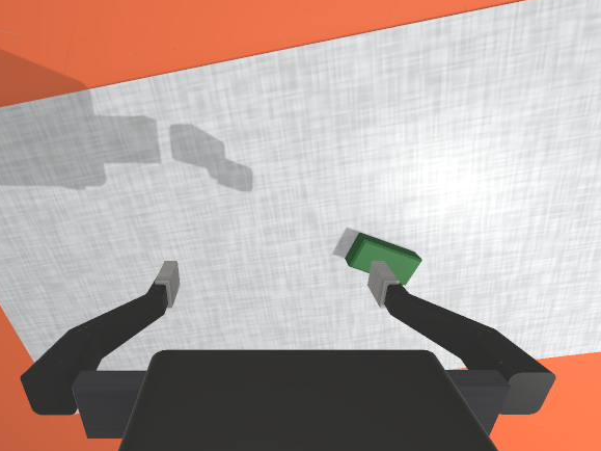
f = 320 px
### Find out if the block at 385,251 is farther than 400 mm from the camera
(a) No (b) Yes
(a) No

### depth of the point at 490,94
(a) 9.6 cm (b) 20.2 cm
(b) 20.2 cm

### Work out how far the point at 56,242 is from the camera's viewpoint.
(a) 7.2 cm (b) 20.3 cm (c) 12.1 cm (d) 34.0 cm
(b) 20.3 cm

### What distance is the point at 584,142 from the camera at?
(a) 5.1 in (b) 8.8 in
(b) 8.8 in

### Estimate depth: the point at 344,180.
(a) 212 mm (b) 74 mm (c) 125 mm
(a) 212 mm

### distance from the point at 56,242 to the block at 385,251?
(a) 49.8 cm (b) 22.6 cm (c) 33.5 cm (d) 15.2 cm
(b) 22.6 cm

